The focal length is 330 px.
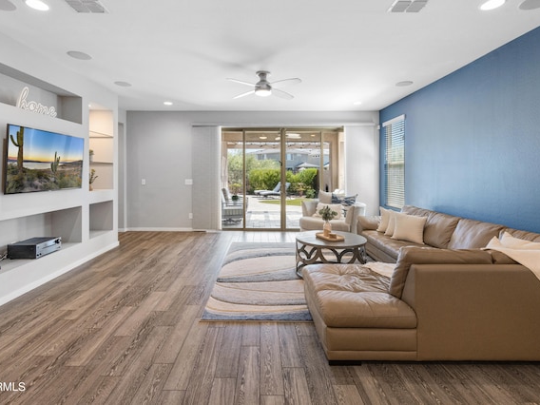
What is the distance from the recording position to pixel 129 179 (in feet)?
24.7

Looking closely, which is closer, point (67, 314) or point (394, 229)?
point (67, 314)

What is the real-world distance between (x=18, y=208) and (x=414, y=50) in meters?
4.72

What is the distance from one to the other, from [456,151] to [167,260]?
438 centimetres

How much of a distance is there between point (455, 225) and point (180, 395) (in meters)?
3.66

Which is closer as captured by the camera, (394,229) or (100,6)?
(100,6)

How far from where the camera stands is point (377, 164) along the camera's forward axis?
24.8 feet

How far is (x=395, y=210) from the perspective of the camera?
6744mm

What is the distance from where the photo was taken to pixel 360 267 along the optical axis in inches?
125

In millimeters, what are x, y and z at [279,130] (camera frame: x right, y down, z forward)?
(225, -1645, 7687)

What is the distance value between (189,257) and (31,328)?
256 cm

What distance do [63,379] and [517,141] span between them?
14.7 feet

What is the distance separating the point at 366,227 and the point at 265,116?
3516mm

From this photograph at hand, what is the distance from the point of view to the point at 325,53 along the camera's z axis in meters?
3.97

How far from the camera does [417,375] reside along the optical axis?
2141mm

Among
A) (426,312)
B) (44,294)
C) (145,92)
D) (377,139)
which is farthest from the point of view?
(377,139)

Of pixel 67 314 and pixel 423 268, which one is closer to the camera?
pixel 423 268

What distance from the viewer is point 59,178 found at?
4178 mm

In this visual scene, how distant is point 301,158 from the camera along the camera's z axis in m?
7.80

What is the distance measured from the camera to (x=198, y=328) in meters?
2.76

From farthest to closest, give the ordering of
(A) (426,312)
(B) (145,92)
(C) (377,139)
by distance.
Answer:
(C) (377,139)
(B) (145,92)
(A) (426,312)

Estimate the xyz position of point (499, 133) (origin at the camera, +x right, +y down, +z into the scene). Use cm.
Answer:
(257, -77, 381)

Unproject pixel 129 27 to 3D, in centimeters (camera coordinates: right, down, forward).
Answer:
(-137, -171, 323)
